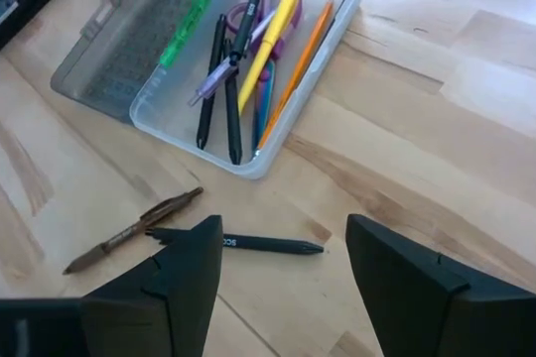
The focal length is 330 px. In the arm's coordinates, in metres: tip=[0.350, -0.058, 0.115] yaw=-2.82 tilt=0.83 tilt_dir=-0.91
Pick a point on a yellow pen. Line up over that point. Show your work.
Yellow pen: at (275, 35)
Going straight down, the gripper lands at: (342, 275)
Error right in the picture ≈ -0.033 m
Error up in the picture ≈ 0.198 m
Picture right, in the arm's axes = (cos(yaw), sin(yaw)) = (cos(-2.82), sin(-2.82)) = (-0.949, -0.316)
Picture up, in the arm's axes = (-sin(yaw), cos(yaw)) = (0.316, -0.949)
Move = error right · picture right + error up · picture up = -0.033 · (-0.949, -0.316) + 0.198 · (0.316, -0.949) = (0.094, -0.177) m
Goal = tip + move = (0.350, -0.058) + (0.094, -0.177) = (0.444, -0.235) m
Length of the move = √(0.094² + (-0.177)²) = 0.200 m
Already lined up (within 0.02 m)? 0.200 ≥ 0.02, so no
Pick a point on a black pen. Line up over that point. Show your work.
Black pen: at (219, 28)
Going straight down, the gripper lands at: (342, 275)
Error right in the picture ≈ -0.092 m
Error up in the picture ≈ 0.234 m
Picture right, in the arm's axes = (cos(yaw), sin(yaw)) = (cos(-2.82), sin(-2.82)) = (-0.949, -0.316)
Picture up, in the arm's axes = (-sin(yaw), cos(yaw)) = (0.316, -0.949)
Move = error right · picture right + error up · picture up = -0.092 · (-0.949, -0.316) + 0.234 · (0.316, -0.949) = (0.161, -0.193) m
Goal = tip + move = (0.350, -0.058) + (0.161, -0.193) = (0.511, -0.251) m
Length of the move = √(0.161² + (-0.193)²) = 0.251 m
Already lined up (within 0.02 m)? 0.251 ≥ 0.02, so no
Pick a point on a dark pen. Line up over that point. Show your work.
Dark pen: at (257, 243)
Going straight down, the gripper lands at: (342, 275)
Error right in the picture ≈ -0.057 m
Error up in the picture ≈ 0.024 m
Picture right, in the arm's axes = (cos(yaw), sin(yaw)) = (cos(-2.82), sin(-2.82)) = (-0.949, -0.316)
Picture up, in the arm's axes = (-sin(yaw), cos(yaw)) = (0.316, -0.949)
Move = error right · picture right + error up · picture up = -0.057 · (-0.949, -0.316) + 0.024 · (0.316, -0.949) = (0.062, -0.005) m
Goal = tip + move = (0.350, -0.058) + (0.062, -0.005) = (0.412, -0.063) m
Length of the move = √(0.062² + (-0.005)²) = 0.062 m
Already lined up (within 0.02 m)? 0.062 ≥ 0.02, so no
